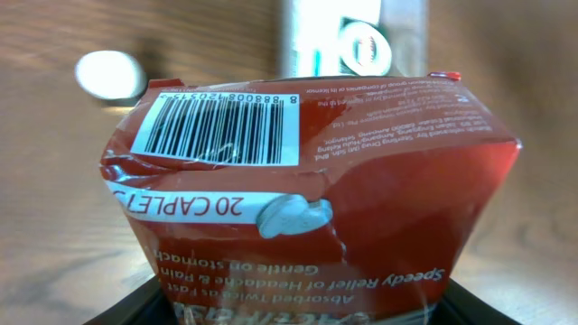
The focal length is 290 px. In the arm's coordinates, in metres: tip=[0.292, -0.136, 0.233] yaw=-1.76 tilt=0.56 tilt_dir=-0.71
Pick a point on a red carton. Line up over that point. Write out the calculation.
Red carton: pixel (302, 186)
Spot straight below the gripper: (288, 266)
Gap right in the picture ≈ -0.011 m, ignoring height (the point only appears right of the landing spot because of the viewpoint)
Gap up in the picture ≈ 0.029 m
Picture right, in the arm's axes = (cos(yaw), sin(yaw)) = (cos(-1.76), sin(-1.76)) = (-0.188, -0.982)
Picture up, in the arm's axes = (-sin(yaw), cos(yaw)) = (0.982, -0.188)
Move = gap right · picture right + gap up · picture up = -0.011 · (-0.188, -0.982) + 0.029 · (0.982, -0.188) = (0.031, 0.005) m
Target = tip + move = (0.292, -0.136) + (0.031, 0.005) = (0.323, -0.131) m
Length of the move = √(0.031² + 0.005²) = 0.031 m
Lined up already (within 0.02 m)? 0.031 ≥ 0.02, so no
